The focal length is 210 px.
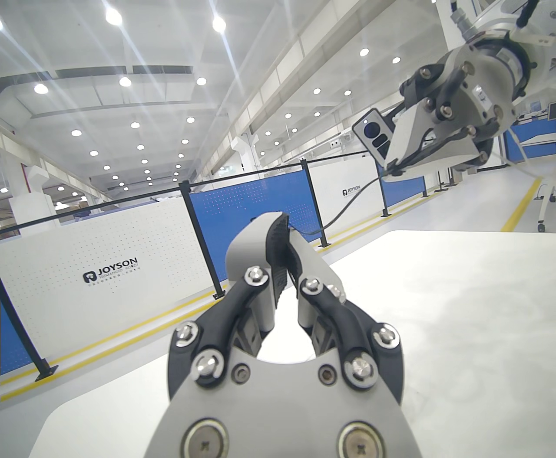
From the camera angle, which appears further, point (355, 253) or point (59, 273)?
point (59, 273)

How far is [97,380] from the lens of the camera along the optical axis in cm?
124.4

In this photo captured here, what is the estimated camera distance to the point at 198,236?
1.986 meters

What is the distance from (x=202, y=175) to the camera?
260.95 inches

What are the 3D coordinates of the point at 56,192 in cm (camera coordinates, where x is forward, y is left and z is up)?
(480.1, 563.2, 89.8)

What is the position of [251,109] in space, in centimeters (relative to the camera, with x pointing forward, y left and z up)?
(540.9, 83.0, 315.8)

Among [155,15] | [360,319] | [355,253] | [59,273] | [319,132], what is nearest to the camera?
[360,319]

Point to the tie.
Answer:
(346, 204)

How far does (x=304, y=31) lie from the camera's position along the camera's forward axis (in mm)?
3911

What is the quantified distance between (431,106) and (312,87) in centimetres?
587.0

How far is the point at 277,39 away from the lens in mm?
3872

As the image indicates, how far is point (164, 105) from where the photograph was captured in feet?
14.570

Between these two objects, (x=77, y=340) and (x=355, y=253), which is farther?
(x=77, y=340)

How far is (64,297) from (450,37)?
576.2 cm

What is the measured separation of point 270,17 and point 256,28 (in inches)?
11.90

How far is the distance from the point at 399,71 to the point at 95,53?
5.738 meters

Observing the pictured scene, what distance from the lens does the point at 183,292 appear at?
195.2cm

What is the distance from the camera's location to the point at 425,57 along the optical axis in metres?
3.861
